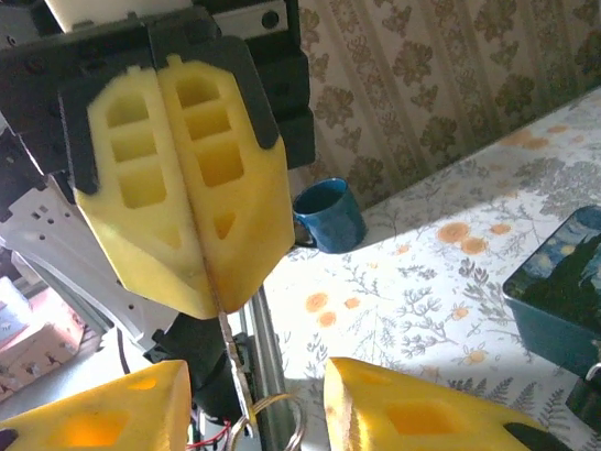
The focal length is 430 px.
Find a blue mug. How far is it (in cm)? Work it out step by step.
Pixel: (331, 217)
Endpoints: (326, 180), (333, 253)
Size in the image = √((333 - 326)² + (253 - 180)²) = 73 px
Physical size ≈ 11.3 cm
Distance = focal length × physical size / size in the image = 430 × 11.3 / 73 = 66.6 cm
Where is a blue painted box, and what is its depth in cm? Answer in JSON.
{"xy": [558, 281], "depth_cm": 34.8}
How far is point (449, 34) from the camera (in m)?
0.67
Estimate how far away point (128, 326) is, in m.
0.42
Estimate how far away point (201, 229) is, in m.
0.10
